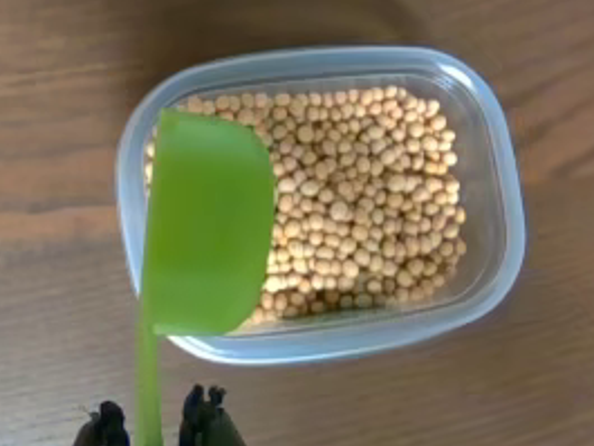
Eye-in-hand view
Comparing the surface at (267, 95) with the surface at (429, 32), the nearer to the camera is the surface at (267, 95).
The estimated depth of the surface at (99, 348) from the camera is 0.327 metres.
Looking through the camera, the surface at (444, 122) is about 0.335 metres away.
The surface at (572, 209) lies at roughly 0.417 metres from the camera.
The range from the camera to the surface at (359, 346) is 0.293 metres.
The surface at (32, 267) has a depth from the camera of 0.320 metres.
